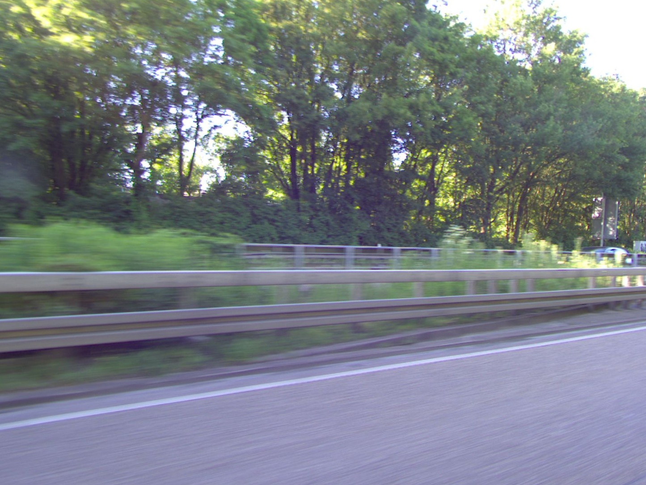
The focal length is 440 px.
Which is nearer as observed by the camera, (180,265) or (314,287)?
(180,265)

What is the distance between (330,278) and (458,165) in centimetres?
2613

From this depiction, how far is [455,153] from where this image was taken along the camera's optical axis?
101 ft

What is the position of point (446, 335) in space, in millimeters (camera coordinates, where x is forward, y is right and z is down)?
(7269, 2008, 1461)

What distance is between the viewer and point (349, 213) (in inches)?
1115

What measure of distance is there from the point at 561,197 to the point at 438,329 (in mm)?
40999

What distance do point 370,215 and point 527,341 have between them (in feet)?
73.0

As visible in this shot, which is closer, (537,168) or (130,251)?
(130,251)

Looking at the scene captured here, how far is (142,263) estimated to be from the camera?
5723 millimetres

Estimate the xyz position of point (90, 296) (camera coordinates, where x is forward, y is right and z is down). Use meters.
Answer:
(4.89, -2.64, 0.59)

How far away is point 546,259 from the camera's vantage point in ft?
37.8

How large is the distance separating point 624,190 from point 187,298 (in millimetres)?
41249

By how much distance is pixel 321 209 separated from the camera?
27.8 m

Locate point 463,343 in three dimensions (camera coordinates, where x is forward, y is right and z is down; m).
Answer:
(7.12, 2.23, 1.55)

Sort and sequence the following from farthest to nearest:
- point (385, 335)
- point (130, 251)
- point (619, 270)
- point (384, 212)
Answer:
point (384, 212) > point (619, 270) > point (385, 335) > point (130, 251)

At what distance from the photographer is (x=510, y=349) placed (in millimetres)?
6874

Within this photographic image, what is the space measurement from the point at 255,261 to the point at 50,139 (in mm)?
19188

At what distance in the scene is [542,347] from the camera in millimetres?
6956

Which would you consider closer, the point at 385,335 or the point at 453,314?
the point at 385,335

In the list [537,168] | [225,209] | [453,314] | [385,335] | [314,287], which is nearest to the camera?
[385,335]

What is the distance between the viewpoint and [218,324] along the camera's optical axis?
5234 millimetres

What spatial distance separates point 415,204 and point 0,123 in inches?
931

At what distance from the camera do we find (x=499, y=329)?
802 cm
